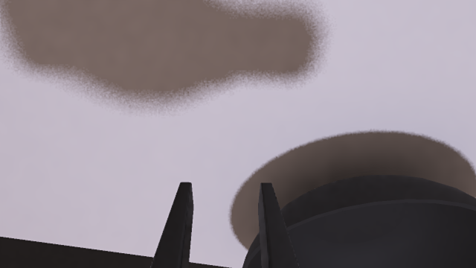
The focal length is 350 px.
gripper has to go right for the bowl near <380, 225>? yes
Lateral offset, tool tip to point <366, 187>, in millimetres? Measured left/right from the fingertips, point <366, 187> sits 77 mm to the right.
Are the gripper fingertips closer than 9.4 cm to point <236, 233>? no
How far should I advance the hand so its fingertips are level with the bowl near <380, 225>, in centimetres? The remaining forward travel before the fingers are even with the bowl near <380, 225> is 8.2 cm.
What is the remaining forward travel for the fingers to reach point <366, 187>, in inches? The approach depth from the fingertips to point <366, 187> is about 1.8 in.
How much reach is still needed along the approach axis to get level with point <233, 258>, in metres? Depth-wise, along the approach, point <233, 258> lies in front of the fingers by 0.090 m.
